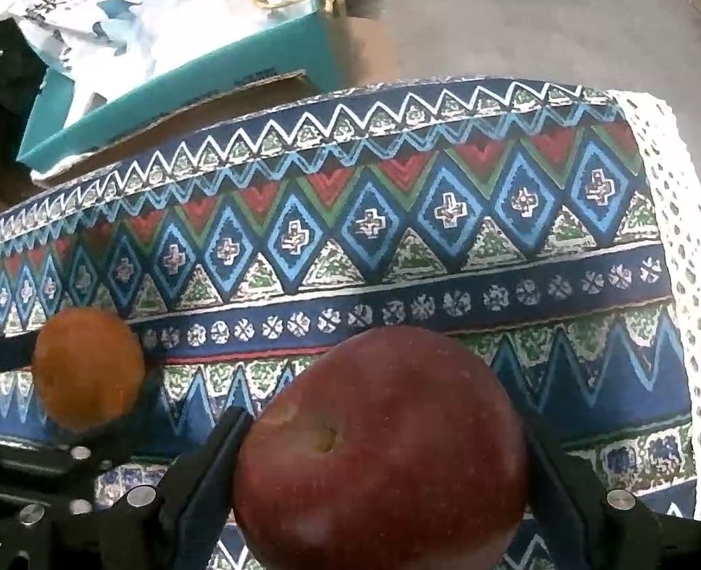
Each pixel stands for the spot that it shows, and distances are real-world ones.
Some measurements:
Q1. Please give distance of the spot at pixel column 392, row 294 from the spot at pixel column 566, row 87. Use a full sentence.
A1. The estimated distance from the spot at pixel column 566, row 87 to the spot at pixel column 392, row 294 is 133 mm.

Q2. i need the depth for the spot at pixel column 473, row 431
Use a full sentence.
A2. In this image, the depth of the spot at pixel column 473, row 431 is roughly 81 mm.

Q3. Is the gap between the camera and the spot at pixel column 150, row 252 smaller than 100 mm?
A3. No

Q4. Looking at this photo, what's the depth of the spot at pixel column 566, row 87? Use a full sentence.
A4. The depth at the spot at pixel column 566, row 87 is 164 mm.

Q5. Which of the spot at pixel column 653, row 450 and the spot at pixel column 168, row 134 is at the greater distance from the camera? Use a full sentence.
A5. Of the spot at pixel column 653, row 450 and the spot at pixel column 168, row 134, the one farther from the camera is the spot at pixel column 168, row 134.

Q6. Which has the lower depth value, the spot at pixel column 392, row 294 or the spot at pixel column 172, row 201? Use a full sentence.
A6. From the camera's viewpoint, the closer of the spot at pixel column 392, row 294 and the spot at pixel column 172, row 201 is the spot at pixel column 392, row 294.

